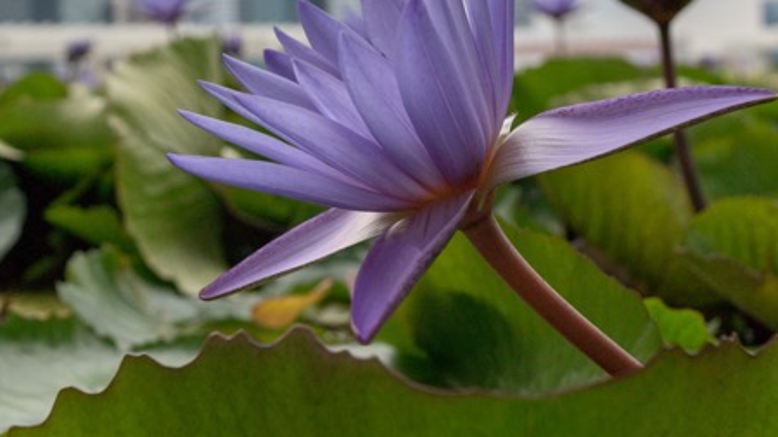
If I'm looking through this camera, how far away is the purple petal @ (611, 128)?
[A] 11in
[B] 5in
-> A
the depth at the spot at (391, 102)?
[A] 52in
[B] 24in
[C] 11in
-> C
depth from camera for the spot at (498, 16)
[A] 21in
[B] 12in
[C] 37in
[D] 6in
-> B
